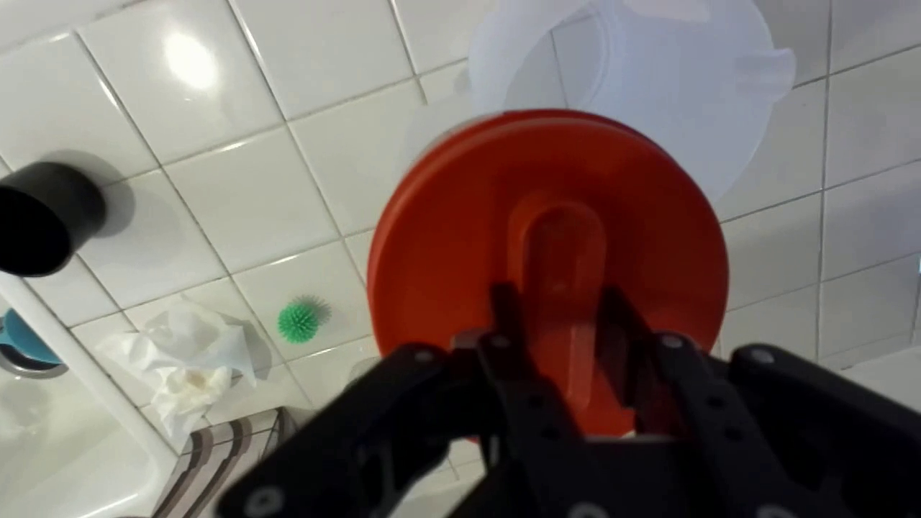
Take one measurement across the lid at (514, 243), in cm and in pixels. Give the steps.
Actual span: about 11.6 cm
Opposite edges: (392, 196), (720, 323)
Apparent span = sqrt((720 - 392)^2 + (323 - 196)^2) = 352 px
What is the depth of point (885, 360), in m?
0.630
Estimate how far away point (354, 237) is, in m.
0.483
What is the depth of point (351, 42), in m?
0.404
